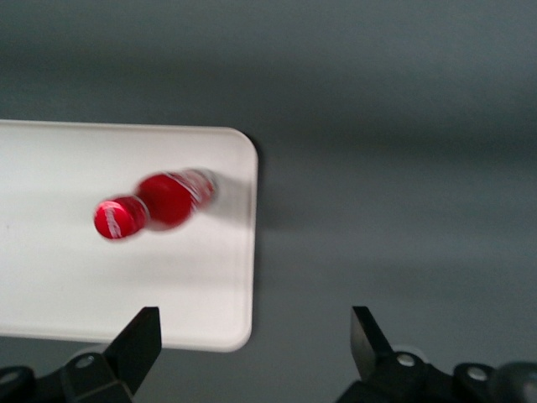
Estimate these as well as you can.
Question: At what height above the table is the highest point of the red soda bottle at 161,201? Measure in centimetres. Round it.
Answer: 19

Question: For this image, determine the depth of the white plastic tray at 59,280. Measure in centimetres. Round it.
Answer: 40

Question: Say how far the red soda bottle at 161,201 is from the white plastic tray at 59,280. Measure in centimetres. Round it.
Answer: 27

